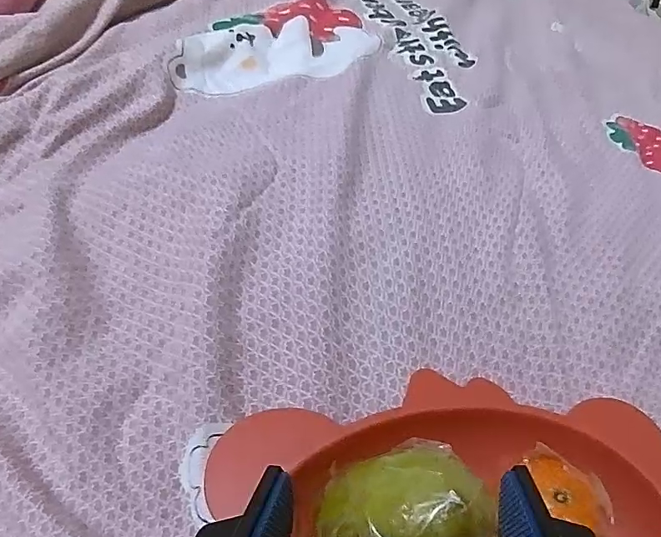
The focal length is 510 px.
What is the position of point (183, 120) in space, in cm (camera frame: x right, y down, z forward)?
(-8.0, -8.2, 26.5)

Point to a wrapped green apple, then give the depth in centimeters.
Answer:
(407, 526), 11.5 centimeters

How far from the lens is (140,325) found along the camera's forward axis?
0.175 metres

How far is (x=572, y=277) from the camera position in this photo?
8.01 inches

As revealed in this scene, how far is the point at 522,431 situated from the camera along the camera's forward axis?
148mm

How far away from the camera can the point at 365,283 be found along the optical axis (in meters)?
0.194

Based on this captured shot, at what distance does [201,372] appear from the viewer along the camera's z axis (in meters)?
0.164

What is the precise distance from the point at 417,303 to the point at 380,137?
10.4 cm

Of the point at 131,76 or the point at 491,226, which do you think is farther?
the point at 131,76

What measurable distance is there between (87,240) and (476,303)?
16.0 cm

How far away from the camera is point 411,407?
5.93 inches

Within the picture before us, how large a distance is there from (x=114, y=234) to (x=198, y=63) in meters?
0.150

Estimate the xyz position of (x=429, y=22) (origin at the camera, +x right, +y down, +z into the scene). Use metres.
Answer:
(0.072, -0.200, 0.374)

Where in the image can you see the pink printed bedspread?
(311,259)

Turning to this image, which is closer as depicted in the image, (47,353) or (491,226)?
(47,353)

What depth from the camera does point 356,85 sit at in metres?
0.290

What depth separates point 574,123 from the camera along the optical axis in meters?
0.287

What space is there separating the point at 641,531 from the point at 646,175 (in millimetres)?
209

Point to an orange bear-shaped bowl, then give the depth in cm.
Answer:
[562, 443], 14.7 cm

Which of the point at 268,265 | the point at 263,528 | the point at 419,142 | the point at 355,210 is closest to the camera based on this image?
the point at 263,528
